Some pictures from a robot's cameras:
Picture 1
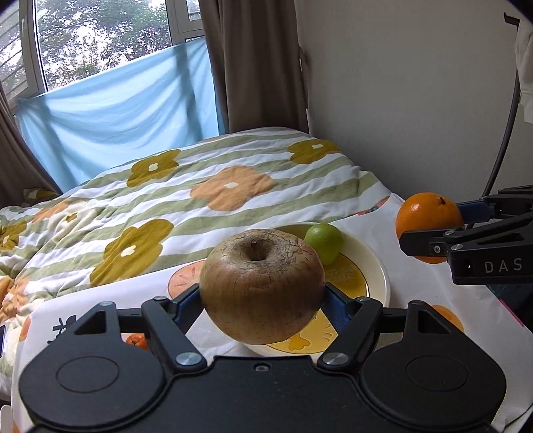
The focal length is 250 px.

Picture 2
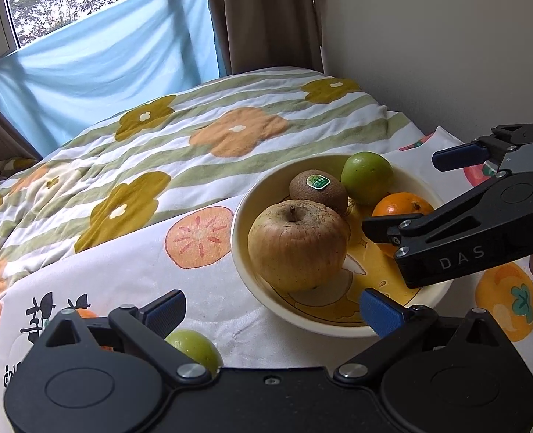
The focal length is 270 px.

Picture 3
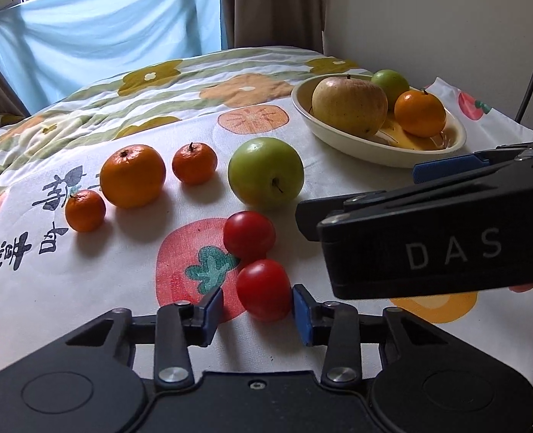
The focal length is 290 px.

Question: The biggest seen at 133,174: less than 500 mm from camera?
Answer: Yes.

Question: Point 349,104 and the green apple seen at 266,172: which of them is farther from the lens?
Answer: Point 349,104.

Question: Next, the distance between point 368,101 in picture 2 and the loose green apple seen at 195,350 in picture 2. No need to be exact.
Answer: About 828 mm.

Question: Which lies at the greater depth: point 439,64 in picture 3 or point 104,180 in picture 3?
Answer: Point 439,64 in picture 3.

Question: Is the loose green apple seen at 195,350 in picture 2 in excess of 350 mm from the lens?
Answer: No.

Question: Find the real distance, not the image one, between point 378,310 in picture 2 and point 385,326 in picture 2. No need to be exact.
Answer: About 9 mm.

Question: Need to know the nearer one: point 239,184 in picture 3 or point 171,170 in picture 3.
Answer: Point 239,184 in picture 3.

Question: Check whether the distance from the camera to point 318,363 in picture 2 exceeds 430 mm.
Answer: No.

